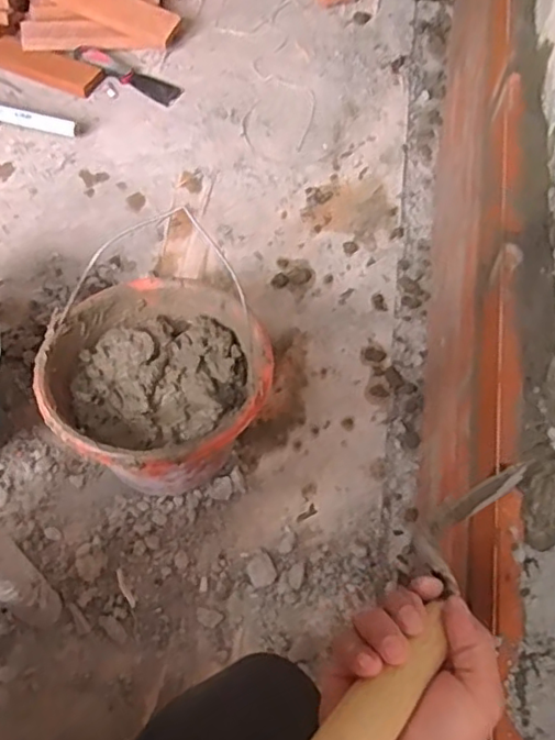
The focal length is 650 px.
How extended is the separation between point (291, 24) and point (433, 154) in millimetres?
406

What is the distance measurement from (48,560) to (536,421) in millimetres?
536

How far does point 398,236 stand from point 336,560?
1.702 ft

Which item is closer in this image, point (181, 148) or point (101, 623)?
point (101, 623)

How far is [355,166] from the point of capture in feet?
3.65

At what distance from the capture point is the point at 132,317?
77.1 centimetres

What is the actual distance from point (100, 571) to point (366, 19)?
1127 millimetres

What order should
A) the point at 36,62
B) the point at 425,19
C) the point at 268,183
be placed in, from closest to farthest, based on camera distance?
the point at 268,183 → the point at 36,62 → the point at 425,19

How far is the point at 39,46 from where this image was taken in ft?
3.97

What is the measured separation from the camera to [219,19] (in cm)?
129.7

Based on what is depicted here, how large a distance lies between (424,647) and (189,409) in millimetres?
402

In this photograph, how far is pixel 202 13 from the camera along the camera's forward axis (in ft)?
4.26

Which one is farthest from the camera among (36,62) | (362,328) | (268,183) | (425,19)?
(425,19)

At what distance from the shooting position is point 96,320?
2.473 feet

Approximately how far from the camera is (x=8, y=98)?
1170 millimetres

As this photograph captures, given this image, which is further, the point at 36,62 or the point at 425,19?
the point at 425,19

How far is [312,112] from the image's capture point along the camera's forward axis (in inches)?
46.27

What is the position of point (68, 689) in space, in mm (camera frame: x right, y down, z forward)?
(-226, 347, 656)

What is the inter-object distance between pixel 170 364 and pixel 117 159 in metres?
0.51

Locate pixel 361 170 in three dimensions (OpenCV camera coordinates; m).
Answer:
(0.129, -0.312, 1.108)

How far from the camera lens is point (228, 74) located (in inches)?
48.04

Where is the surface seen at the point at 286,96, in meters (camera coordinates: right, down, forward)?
(0.010, -0.467, 1.202)

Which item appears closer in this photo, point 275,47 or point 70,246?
point 70,246
